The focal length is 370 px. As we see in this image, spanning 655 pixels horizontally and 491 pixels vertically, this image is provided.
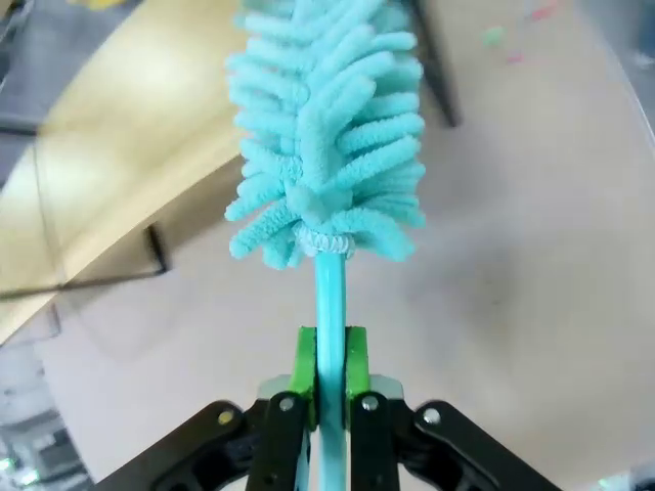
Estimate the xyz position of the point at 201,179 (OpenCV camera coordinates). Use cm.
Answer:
(-8.7, -5.0, 24.1)

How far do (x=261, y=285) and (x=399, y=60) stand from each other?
0.334 meters

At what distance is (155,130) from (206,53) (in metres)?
0.072

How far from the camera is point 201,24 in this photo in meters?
0.234

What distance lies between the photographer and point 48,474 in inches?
51.16

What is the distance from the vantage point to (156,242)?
1.568 feet

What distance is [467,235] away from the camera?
13.07 inches

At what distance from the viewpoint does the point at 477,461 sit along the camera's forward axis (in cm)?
7.3

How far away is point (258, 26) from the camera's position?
0.124m

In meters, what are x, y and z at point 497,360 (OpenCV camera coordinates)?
(0.168, 0.107, 0.329)

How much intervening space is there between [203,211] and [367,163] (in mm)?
368

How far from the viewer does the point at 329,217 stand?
118mm

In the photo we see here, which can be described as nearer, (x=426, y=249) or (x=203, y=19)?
(x=203, y=19)

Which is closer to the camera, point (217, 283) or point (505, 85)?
point (505, 85)

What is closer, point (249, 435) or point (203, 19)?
point (249, 435)

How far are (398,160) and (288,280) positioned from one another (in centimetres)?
30.4

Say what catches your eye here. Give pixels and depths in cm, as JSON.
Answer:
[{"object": "teal duster", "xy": [325, 134], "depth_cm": 11.3}]

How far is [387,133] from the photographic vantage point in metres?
0.115
